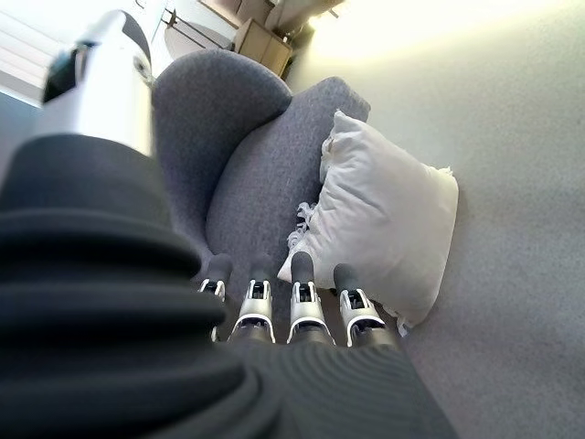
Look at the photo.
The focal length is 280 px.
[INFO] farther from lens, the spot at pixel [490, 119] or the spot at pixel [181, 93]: the spot at pixel [181, 93]
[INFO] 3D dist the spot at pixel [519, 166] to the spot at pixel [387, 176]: 33.8 cm
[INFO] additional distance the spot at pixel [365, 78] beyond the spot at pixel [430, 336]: 59.0 cm
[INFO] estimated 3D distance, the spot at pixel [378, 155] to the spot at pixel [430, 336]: 44.7 cm
